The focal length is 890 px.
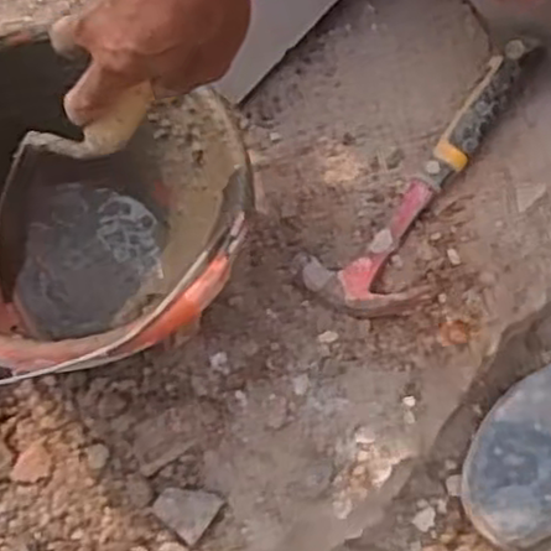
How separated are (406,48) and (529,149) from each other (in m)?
0.13

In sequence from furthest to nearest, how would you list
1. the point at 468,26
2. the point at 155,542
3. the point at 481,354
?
the point at 468,26, the point at 481,354, the point at 155,542

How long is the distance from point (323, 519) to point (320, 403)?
0.276ft

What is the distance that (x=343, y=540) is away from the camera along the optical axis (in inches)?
26.56

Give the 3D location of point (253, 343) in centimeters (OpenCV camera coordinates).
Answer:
(-1.7, 5.1, 67.5)

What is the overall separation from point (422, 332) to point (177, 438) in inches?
7.75

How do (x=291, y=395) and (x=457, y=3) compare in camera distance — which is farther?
(x=457, y=3)

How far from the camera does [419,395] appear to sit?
661 millimetres

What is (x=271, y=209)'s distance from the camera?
28.24 inches

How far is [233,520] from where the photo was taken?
632mm

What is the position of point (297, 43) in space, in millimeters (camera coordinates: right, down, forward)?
(19, -199, 753)

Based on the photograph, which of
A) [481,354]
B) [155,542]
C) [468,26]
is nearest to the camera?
[155,542]

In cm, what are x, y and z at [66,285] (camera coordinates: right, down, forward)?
(-16.0, 0.8, 67.6)

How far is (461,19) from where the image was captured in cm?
75.5

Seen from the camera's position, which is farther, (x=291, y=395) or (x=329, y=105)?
(x=329, y=105)

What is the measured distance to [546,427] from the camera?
685 millimetres

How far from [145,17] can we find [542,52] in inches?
15.96

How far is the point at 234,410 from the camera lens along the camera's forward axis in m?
0.66

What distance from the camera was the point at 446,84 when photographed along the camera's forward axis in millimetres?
734

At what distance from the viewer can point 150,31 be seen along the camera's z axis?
42.9 cm

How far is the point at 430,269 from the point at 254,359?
0.495ft

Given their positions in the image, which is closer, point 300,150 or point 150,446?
point 150,446

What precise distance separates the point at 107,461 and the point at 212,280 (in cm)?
17.2
